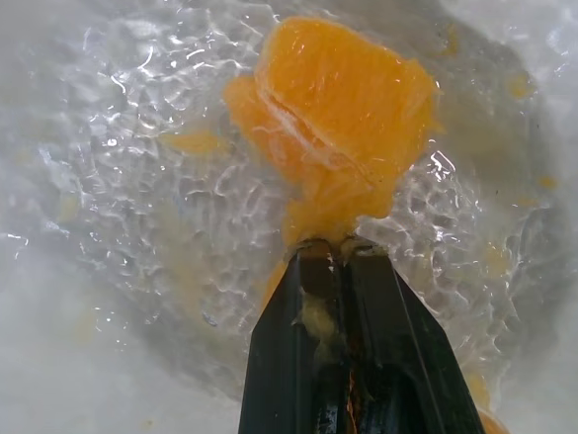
Query: Which is nearest the camera out of pixel [528, 372] and pixel [296, 270]? Use a full sentence.
Result: Weighing pixel [528, 372] against pixel [296, 270] for camera distance, the nearer is pixel [296, 270].
Query: depth from camera for the orange segments at pixel [336, 106]
Use a full sentence.
Result: The scene depth at the orange segments at pixel [336, 106] is 80 mm.
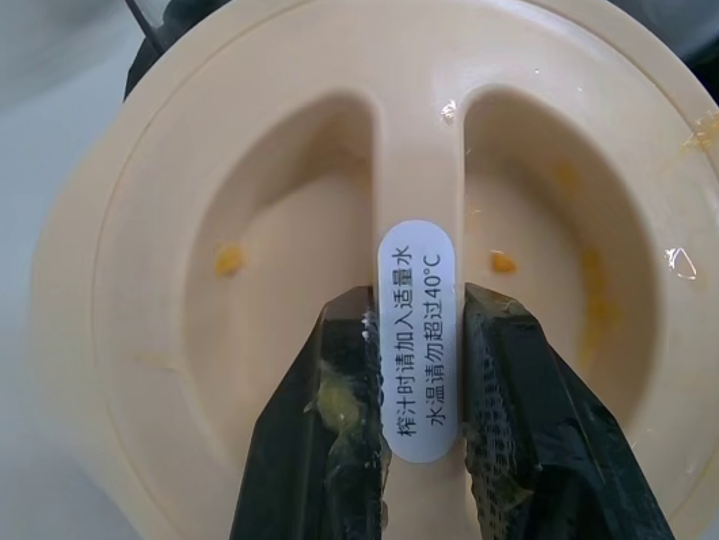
Query: depth from camera for pixel [240, 300]
Use a full sentence.
Result: The scene depth at pixel [240, 300] is 110 mm.
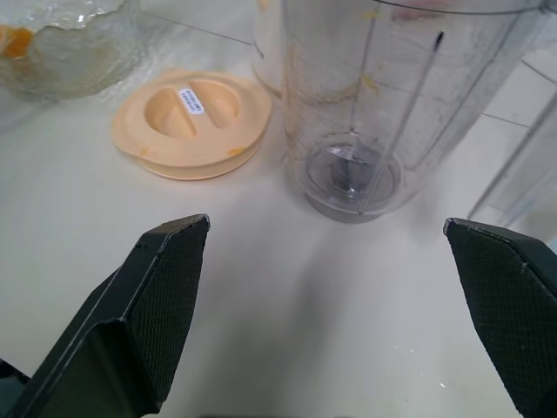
Query: depth from camera for pixel [349, 220]
Use a full sentence.
Result: The scene depth at pixel [349, 220] is 253 mm.
